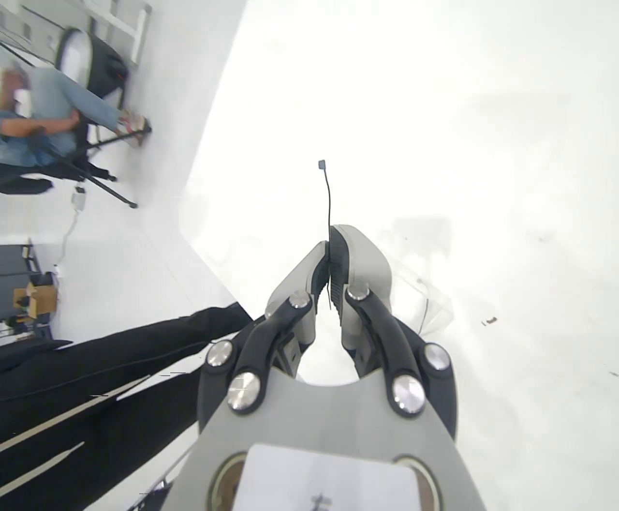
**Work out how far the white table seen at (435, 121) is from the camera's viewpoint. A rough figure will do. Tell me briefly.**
Approximately 20 cm.

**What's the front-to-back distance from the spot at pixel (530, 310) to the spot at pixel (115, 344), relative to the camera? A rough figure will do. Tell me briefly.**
The spot at pixel (115, 344) is 43 cm farther back.

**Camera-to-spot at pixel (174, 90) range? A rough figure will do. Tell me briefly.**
Roughly 160 cm.

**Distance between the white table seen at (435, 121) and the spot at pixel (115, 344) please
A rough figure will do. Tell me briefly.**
It's about 90 cm.

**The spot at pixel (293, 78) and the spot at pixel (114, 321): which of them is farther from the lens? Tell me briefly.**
The spot at pixel (114, 321), I'd say.

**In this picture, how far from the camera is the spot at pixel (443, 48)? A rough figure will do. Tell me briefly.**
It's about 20 cm away.

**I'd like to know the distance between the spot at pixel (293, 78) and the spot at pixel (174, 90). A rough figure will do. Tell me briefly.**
It comes to 194 cm.

